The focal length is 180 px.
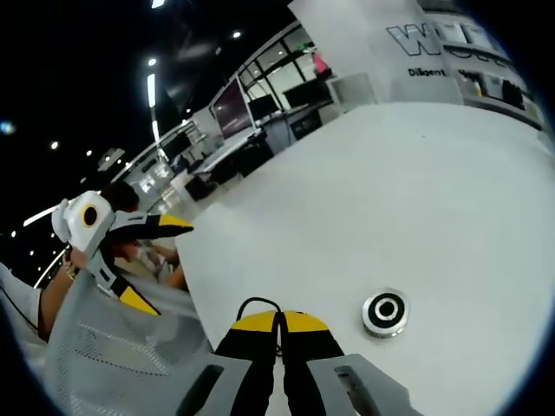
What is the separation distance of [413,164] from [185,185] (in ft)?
12.000

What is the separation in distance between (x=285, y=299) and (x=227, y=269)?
0.122 meters

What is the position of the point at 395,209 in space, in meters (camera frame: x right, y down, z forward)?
(0.155, -0.016, 0.212)

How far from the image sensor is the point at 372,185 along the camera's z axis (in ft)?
0.894

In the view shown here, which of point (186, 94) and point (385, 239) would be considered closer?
point (385, 239)

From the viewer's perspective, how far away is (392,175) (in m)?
0.267

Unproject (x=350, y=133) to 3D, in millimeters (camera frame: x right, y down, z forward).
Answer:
(235, -292, 523)

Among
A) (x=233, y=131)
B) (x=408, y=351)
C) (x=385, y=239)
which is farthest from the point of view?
(x=233, y=131)

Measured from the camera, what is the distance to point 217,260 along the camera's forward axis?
0.998 ft

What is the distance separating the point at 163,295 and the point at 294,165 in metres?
0.434

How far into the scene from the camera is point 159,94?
2.451 metres

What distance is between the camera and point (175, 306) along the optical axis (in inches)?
9.50

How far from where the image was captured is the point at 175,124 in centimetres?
385.1

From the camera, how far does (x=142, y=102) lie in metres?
2.285

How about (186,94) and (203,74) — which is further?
(186,94)

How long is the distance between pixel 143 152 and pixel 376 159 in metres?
5.266

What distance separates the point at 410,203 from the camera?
0.205m

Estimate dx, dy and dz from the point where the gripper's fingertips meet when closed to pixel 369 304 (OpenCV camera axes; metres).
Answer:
(0.070, 0.006, 0.001)

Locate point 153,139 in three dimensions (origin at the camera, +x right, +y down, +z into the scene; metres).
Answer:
(-3.309, -2.154, 3.605)

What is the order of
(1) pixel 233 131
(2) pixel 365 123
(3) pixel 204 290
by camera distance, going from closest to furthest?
(3) pixel 204 290 → (2) pixel 365 123 → (1) pixel 233 131

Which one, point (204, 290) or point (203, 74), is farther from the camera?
point (203, 74)

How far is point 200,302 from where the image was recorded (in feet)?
0.785

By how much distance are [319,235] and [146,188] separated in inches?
203.78

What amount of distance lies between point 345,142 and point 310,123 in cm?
182.3

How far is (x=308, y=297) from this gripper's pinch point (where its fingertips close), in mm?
63

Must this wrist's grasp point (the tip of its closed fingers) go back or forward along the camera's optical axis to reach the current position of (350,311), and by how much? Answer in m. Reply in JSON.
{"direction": "forward", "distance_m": 0.021}

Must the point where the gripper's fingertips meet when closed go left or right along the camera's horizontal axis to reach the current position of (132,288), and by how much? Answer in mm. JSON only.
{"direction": "left", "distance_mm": 165}
